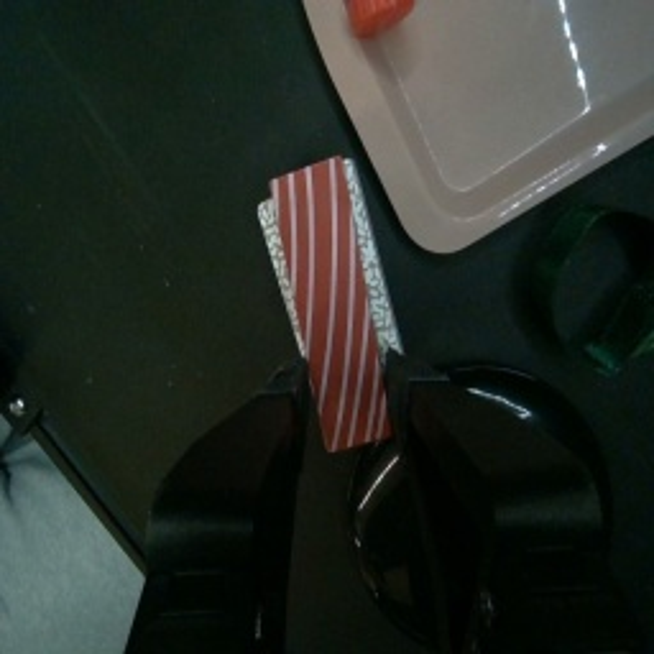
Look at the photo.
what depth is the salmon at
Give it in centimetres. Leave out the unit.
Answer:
13.8
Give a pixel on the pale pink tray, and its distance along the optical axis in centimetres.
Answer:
(486, 129), 14.8 cm
